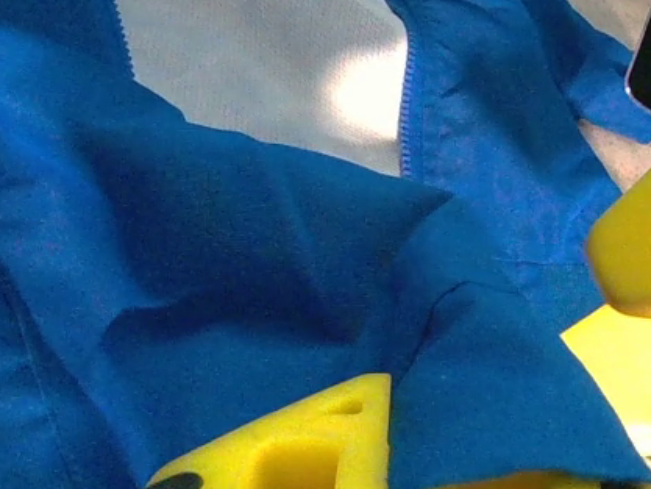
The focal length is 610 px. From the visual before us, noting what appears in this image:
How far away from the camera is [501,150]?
26.9 cm

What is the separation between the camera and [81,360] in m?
0.170

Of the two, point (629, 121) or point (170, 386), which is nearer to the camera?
point (170, 386)

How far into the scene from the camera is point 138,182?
17.4 centimetres

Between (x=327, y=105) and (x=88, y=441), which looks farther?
(x=327, y=105)

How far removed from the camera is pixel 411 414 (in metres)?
0.078

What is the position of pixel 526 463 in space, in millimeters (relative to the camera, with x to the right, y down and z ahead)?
(21, 23, 64)

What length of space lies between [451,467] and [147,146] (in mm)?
134

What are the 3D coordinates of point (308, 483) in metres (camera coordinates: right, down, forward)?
(-0.002, 0.029, 0.077)

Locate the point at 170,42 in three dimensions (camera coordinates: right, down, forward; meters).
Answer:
(-0.063, -0.082, 0.250)

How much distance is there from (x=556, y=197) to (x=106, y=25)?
0.201 meters

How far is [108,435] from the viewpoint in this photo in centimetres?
16.8

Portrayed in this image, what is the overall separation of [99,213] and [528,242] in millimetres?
178

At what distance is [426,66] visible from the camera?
27.6 cm

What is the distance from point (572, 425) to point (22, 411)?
0.147 m

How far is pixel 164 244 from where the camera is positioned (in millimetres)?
172

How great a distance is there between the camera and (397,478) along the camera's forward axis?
0.066m

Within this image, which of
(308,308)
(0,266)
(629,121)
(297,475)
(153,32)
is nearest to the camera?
(297,475)

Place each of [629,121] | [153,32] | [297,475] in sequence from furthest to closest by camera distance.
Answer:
[629,121]
[153,32]
[297,475]

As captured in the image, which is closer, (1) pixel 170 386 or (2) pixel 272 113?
(1) pixel 170 386

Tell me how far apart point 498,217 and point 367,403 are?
0.200 m

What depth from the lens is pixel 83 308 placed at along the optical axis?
17.1cm
